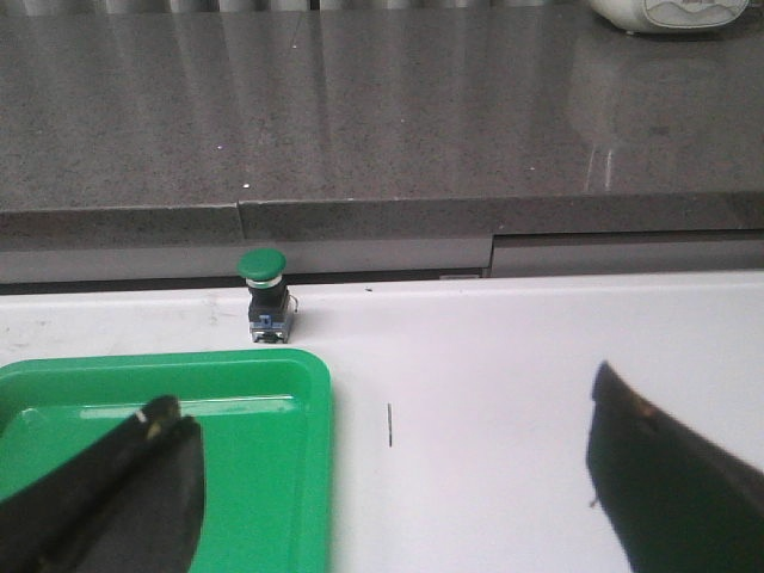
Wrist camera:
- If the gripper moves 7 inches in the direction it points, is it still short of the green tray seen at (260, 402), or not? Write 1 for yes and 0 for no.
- 1
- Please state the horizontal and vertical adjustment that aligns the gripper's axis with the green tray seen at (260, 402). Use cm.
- left by 9.5 centimeters / down by 18.0 centimeters
